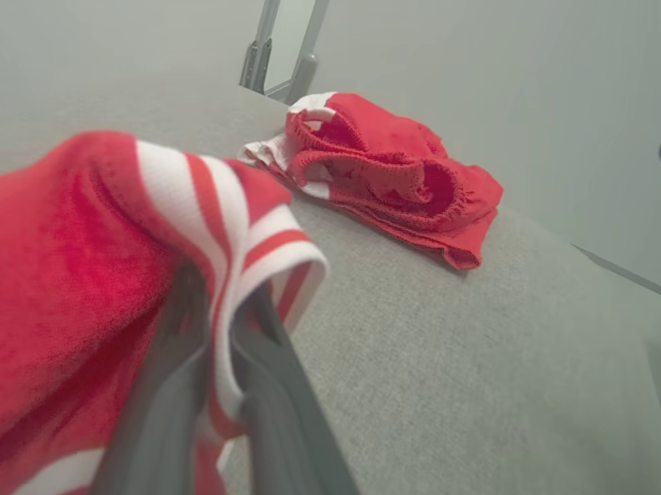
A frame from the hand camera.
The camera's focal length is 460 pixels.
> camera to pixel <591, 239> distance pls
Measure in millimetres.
1059 mm
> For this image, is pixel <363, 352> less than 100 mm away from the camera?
no
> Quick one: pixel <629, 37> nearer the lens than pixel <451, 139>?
yes
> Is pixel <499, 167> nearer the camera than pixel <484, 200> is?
no
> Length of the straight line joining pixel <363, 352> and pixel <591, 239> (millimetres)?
981 mm
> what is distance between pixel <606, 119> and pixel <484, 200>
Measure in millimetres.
783 mm
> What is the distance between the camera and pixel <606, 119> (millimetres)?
966 mm
